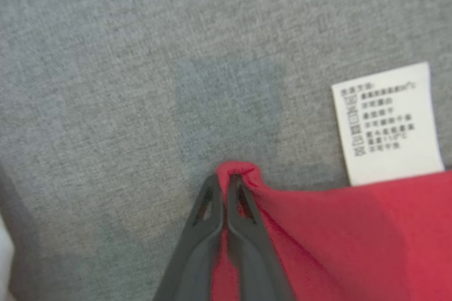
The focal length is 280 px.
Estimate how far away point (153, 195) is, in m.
0.10
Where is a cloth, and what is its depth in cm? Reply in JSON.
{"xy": [433, 261], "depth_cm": 8.8}
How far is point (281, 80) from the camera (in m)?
0.09
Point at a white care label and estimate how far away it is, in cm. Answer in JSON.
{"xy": [383, 100], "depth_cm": 8.3}
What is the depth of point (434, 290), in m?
0.09
